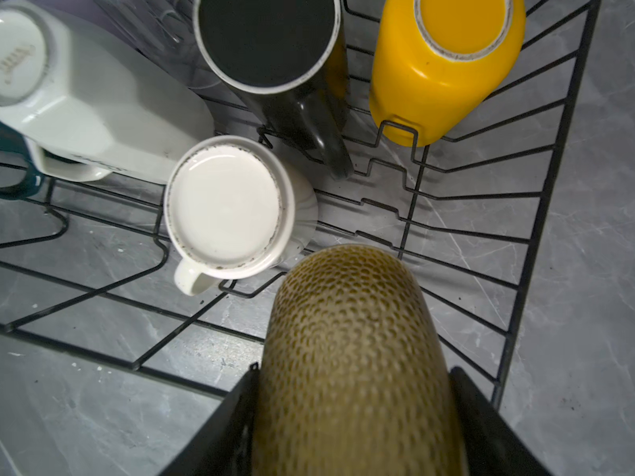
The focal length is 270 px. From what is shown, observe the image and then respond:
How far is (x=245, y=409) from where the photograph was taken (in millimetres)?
82

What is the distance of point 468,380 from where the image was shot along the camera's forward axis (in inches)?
3.19

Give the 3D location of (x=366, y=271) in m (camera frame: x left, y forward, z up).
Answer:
(-0.018, 0.095, -0.011)

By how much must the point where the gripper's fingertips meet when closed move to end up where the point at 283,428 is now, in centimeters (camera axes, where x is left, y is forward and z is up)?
(2.0, -2.2, 0.1)

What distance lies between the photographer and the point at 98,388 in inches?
12.10

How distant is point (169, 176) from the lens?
23.3 cm

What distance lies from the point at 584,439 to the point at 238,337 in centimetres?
35.0

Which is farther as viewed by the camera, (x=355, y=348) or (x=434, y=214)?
(x=434, y=214)

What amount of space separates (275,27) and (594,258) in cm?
32.2

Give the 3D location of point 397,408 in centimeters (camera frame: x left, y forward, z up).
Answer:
(-2.1, 6.7, -4.1)

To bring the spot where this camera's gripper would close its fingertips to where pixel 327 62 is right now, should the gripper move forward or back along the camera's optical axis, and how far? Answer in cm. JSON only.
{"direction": "forward", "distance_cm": 4.1}

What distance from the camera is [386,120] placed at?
0.575ft

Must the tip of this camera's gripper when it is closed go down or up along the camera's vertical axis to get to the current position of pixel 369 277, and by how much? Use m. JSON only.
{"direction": "up", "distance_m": 0.035}

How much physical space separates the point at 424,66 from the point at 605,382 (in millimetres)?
323

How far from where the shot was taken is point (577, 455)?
0.23 m

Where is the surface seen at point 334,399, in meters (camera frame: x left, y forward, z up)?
(-0.005, 0.070, -0.039)

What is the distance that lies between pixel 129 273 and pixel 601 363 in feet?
1.54

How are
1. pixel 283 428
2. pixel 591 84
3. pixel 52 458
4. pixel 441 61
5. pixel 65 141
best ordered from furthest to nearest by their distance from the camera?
pixel 52 458 → pixel 591 84 → pixel 65 141 → pixel 441 61 → pixel 283 428

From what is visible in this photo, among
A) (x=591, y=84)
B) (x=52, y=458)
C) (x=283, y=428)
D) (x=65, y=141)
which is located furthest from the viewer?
(x=52, y=458)

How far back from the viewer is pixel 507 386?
0.790 ft

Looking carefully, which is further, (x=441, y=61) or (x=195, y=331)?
(x=195, y=331)

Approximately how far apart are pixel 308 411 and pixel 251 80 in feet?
0.47

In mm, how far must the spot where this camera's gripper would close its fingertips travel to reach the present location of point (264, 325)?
196

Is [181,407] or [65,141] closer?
[65,141]

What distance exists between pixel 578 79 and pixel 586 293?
202 mm

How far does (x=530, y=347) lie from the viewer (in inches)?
9.28

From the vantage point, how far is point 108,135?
0.17m
